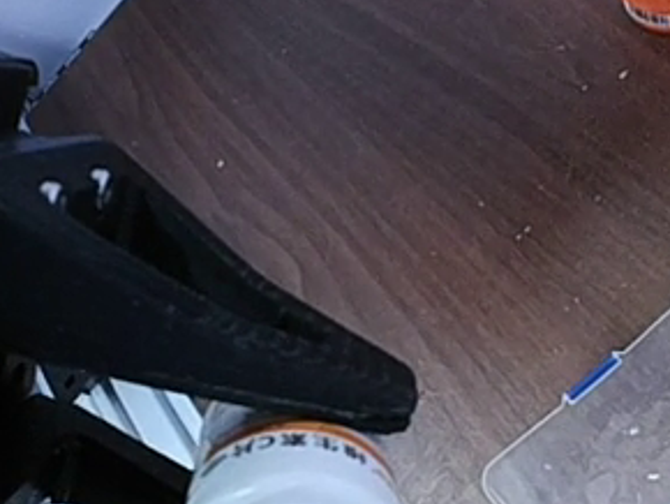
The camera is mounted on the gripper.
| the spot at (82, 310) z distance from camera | 101 millimeters |
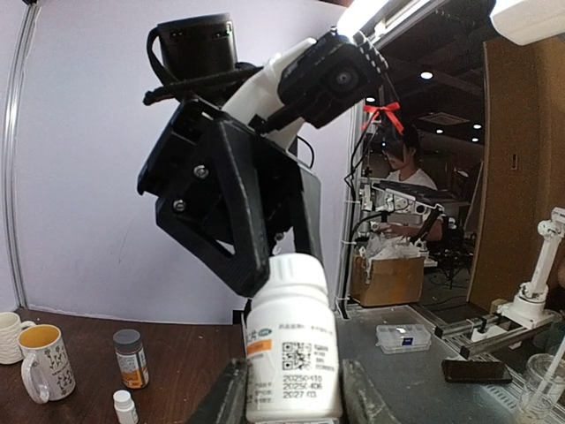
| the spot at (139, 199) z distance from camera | 716 millimeters |
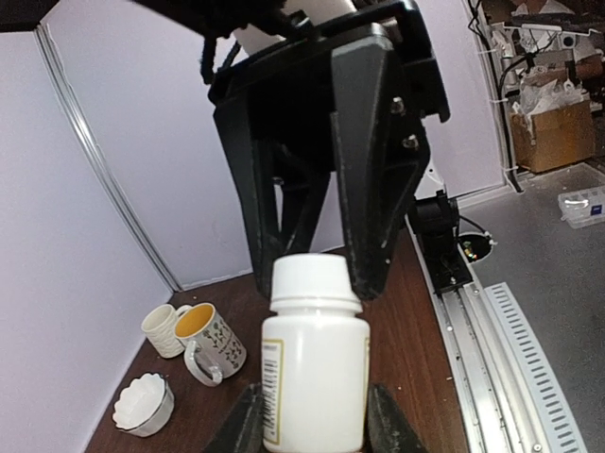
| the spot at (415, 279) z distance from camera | 560 millimeters |
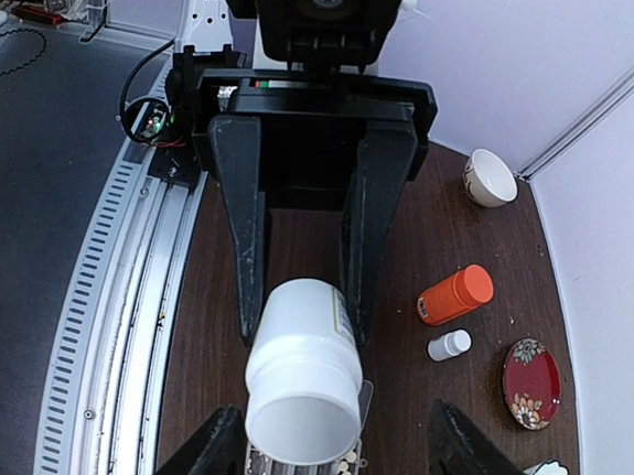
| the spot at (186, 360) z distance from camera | 376 millimeters |
